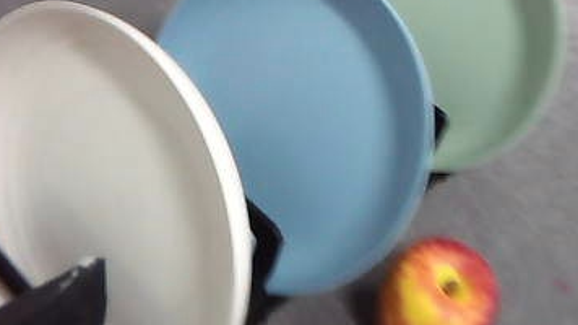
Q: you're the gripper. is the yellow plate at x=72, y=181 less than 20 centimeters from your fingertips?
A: no
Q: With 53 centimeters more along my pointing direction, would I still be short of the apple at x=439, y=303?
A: no
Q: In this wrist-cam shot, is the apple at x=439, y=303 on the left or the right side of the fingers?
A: right
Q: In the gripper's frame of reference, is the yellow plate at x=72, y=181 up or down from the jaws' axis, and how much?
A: down by 8.7 centimeters
